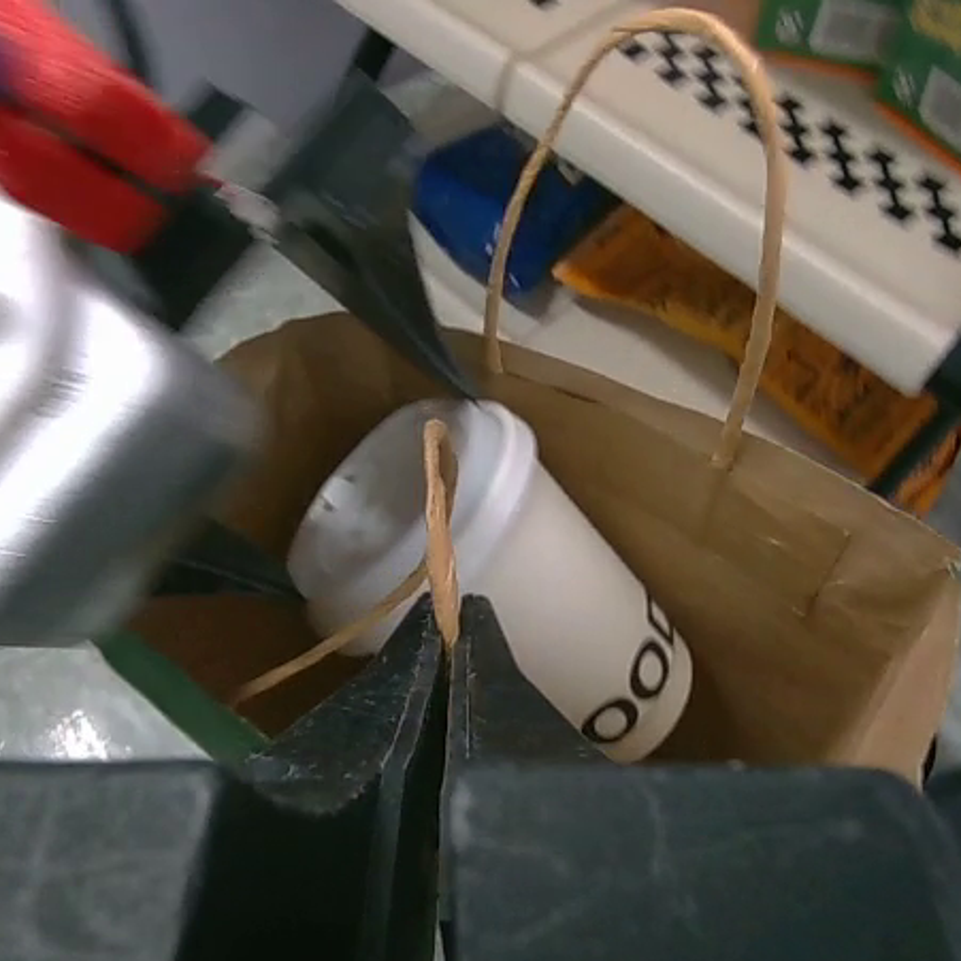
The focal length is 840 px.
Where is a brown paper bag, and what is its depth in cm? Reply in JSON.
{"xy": [812, 597], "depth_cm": 24.8}
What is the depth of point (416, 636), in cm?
11.8
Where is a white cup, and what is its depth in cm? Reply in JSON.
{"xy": [589, 638], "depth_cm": 25.3}
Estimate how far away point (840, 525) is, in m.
0.229
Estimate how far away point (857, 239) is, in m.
0.331
